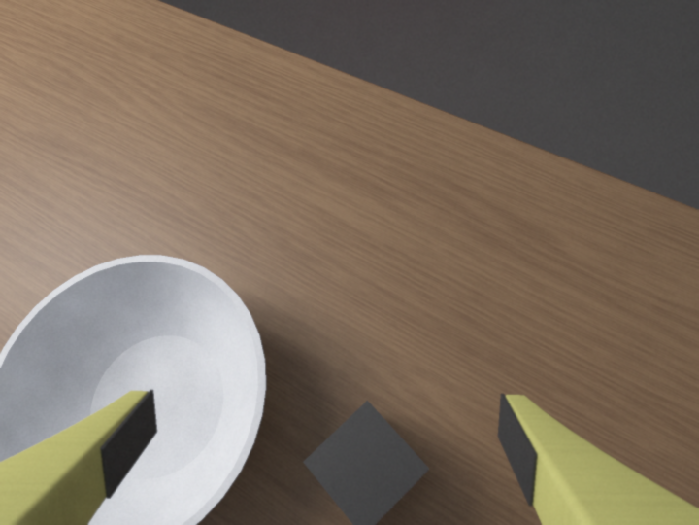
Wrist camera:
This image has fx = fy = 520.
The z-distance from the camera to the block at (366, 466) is 18 cm.
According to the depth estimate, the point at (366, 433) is 19 cm from the camera.
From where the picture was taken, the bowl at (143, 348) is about 24 cm away.
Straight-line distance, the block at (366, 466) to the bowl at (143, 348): 12 cm.
